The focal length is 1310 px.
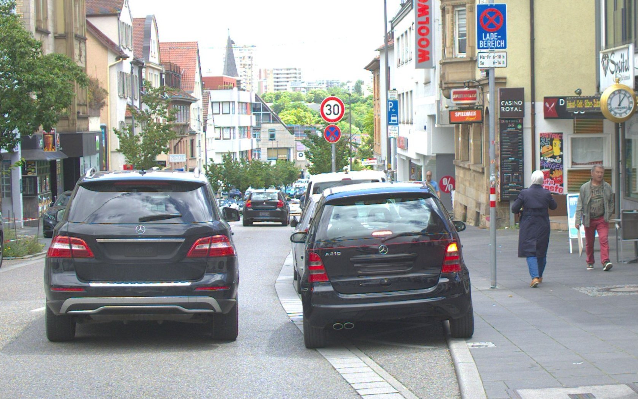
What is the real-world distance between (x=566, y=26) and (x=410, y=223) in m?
23.1

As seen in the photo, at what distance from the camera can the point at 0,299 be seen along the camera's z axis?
19.0m

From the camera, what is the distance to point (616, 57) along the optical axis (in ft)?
97.5

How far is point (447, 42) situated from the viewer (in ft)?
156

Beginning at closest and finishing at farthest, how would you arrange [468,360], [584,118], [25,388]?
[25,388] → [468,360] → [584,118]

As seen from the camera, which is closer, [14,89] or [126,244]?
[126,244]

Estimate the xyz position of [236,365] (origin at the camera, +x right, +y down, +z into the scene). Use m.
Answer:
(-0.74, 1.47, 11.66)

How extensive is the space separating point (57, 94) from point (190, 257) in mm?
18621

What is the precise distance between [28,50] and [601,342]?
2023cm

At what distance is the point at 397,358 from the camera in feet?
38.9

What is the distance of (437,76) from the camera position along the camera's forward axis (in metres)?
52.4

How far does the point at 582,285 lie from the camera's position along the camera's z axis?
18419mm

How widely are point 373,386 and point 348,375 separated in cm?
62

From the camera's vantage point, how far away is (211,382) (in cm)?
1045

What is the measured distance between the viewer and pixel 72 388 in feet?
33.5

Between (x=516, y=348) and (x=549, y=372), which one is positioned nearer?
(x=549, y=372)

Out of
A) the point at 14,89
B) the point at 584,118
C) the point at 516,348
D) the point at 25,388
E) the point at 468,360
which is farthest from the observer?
the point at 584,118

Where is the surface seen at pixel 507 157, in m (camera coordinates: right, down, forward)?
(5.13, -1.14, 35.60)

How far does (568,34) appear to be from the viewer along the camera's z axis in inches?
1393

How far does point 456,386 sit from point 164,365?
109 inches

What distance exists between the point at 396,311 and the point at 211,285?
1.74 m

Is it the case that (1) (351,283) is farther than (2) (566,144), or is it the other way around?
(2) (566,144)

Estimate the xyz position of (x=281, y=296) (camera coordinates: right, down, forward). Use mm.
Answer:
(-534, 1385, 18846)
